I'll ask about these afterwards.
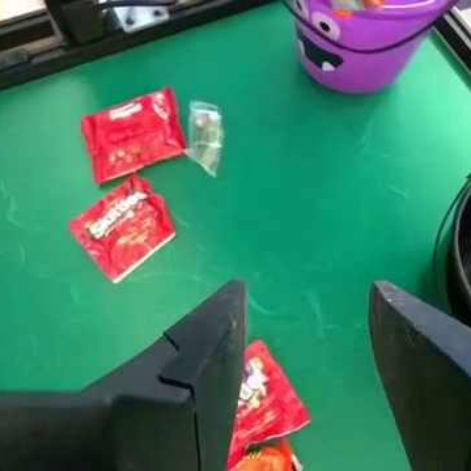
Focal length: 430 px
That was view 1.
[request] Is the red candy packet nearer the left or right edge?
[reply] left
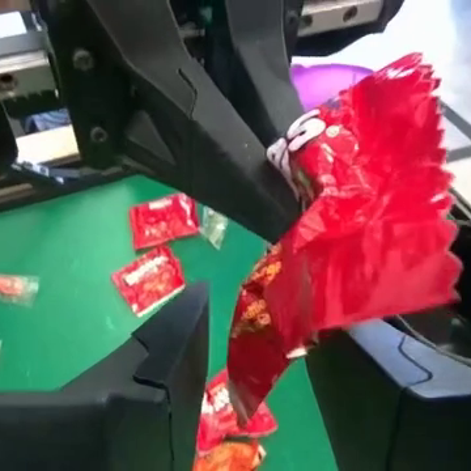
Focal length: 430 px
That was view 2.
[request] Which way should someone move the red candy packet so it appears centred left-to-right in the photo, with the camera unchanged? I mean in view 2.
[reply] right
